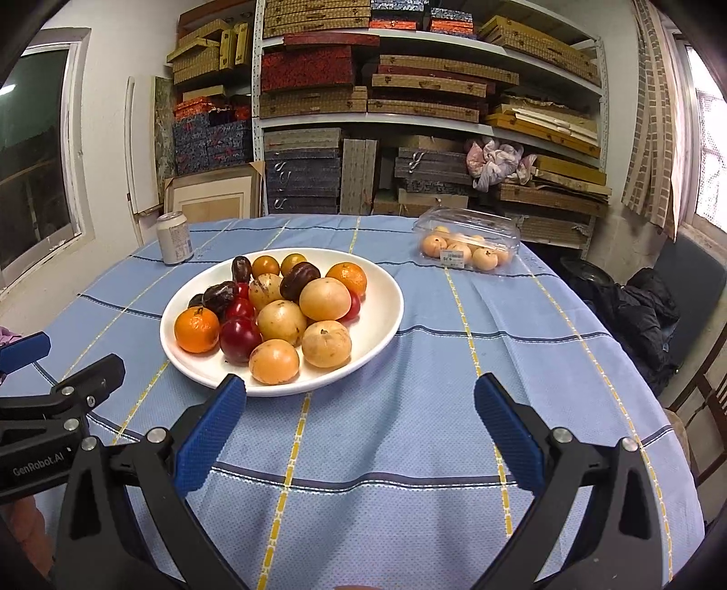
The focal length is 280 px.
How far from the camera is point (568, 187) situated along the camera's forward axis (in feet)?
3.36

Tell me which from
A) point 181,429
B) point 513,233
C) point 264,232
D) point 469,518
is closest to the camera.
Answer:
point 181,429

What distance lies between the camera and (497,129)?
3.478ft

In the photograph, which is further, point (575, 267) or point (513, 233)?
point (575, 267)

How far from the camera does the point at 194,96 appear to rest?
1.12m

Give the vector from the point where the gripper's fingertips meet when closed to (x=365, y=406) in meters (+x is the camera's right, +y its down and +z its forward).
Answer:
(0.004, 0.051, 0.084)

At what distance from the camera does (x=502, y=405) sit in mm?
83

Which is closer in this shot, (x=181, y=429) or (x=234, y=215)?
(x=181, y=429)

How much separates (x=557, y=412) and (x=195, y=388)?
0.33m

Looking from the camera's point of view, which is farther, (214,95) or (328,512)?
(214,95)

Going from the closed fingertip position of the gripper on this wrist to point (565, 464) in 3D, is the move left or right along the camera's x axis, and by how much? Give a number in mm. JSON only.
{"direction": "right", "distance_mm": 55}

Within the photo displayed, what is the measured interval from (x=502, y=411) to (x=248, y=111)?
175.7cm

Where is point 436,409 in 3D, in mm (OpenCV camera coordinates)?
(63, 90, 209)

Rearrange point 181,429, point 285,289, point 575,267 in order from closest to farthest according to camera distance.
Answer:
1. point 181,429
2. point 285,289
3. point 575,267

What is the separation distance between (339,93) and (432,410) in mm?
1347

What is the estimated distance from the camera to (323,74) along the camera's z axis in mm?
937

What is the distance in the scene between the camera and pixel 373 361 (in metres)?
0.26

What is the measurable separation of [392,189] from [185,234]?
1.17 metres

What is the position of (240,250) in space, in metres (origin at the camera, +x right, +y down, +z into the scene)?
(-0.222, -0.091, 0.484)

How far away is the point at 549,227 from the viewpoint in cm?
117.3

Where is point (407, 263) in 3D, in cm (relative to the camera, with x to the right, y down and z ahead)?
(7.7, -5.6, 43.9)

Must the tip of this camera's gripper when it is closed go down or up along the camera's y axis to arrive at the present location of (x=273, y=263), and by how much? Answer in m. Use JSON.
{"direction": "up", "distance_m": 0.083}

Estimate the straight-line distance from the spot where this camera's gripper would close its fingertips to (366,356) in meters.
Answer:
0.08

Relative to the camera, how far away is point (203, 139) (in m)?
1.24

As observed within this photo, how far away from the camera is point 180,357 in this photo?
211 mm

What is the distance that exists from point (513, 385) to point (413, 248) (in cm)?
32.4

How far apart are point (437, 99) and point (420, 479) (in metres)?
1.44
